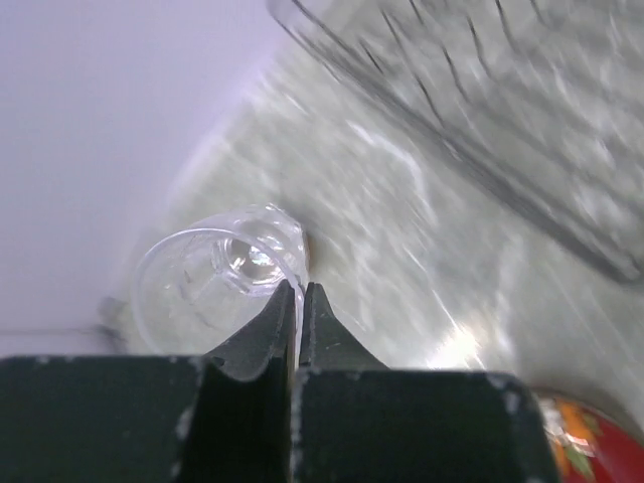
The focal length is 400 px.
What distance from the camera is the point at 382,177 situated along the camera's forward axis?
437 mm

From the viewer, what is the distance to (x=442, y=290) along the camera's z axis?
1.255 feet

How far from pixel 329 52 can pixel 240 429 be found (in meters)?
0.53

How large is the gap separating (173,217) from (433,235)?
41.1 cm

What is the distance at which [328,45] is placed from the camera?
51.0cm

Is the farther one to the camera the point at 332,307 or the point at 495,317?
the point at 332,307

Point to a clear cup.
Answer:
(202, 283)

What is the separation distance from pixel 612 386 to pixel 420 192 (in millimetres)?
232

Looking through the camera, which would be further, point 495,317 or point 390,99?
point 390,99

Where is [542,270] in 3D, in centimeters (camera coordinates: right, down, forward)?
(19.3, 2.3, 34.0)

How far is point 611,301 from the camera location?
1.022 feet

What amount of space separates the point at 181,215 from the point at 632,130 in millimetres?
555

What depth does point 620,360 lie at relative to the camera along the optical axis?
30.2 cm

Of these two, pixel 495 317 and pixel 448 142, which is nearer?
pixel 495 317

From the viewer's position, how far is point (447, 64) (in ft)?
1.37

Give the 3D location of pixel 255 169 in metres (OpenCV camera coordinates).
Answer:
(-0.090, -0.102, 0.542)

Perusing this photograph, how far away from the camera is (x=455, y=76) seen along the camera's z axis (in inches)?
16.20

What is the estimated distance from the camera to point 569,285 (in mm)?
328
